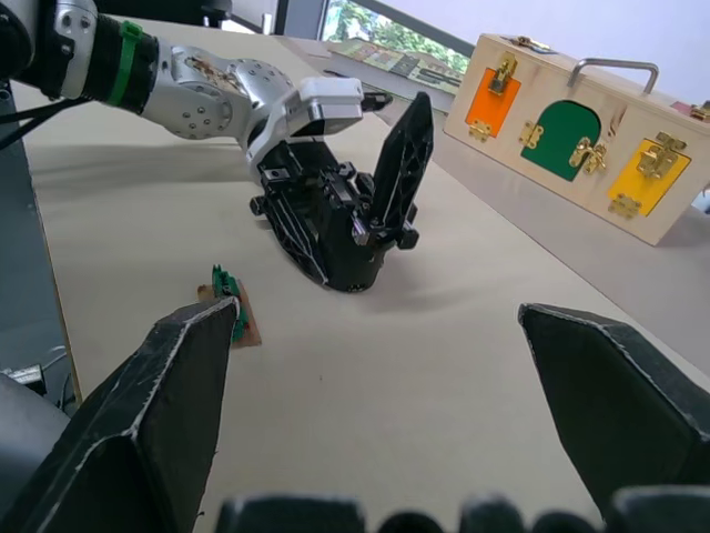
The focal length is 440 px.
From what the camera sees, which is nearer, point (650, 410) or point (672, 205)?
point (650, 410)

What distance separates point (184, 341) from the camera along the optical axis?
7.3 centimetres

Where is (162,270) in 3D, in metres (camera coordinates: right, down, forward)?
(-0.122, 0.001, 0.267)

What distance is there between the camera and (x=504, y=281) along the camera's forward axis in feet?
1.17

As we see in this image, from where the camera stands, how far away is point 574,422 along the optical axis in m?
0.09

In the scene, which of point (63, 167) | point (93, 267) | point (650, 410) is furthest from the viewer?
point (63, 167)

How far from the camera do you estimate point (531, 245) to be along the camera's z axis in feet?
1.36

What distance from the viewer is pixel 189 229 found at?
0.30m

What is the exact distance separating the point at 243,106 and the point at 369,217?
15.0cm

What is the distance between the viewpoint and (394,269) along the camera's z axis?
33.0 centimetres

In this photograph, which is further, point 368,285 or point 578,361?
point 368,285

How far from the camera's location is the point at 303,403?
223 millimetres

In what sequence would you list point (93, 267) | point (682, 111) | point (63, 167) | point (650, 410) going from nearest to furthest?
point (650, 410) → point (93, 267) → point (63, 167) → point (682, 111)

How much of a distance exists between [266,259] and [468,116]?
1.299ft

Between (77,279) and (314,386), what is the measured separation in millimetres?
148

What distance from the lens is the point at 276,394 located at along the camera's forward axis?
0.22m

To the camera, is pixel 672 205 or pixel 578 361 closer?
pixel 578 361

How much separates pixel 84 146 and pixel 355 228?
248 mm

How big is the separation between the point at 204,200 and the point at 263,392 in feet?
0.58

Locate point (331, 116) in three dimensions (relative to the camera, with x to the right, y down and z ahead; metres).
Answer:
(-0.018, -0.097, 0.277)

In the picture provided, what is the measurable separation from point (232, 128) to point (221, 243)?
102mm

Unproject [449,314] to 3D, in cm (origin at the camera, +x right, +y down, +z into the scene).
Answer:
(6.3, 3.2, 30.6)

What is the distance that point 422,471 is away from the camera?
21.1 cm
